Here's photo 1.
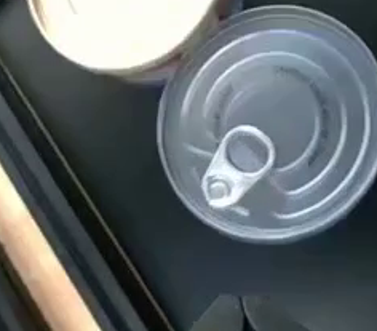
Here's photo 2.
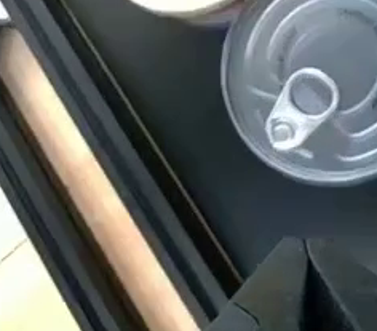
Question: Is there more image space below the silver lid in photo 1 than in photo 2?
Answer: No.

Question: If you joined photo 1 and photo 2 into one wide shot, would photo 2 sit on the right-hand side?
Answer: No.

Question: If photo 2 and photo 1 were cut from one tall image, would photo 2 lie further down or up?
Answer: Down.

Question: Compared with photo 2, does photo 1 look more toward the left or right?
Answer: Right.

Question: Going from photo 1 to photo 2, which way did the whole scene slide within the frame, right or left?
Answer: Right.

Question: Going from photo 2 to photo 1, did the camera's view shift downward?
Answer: No.

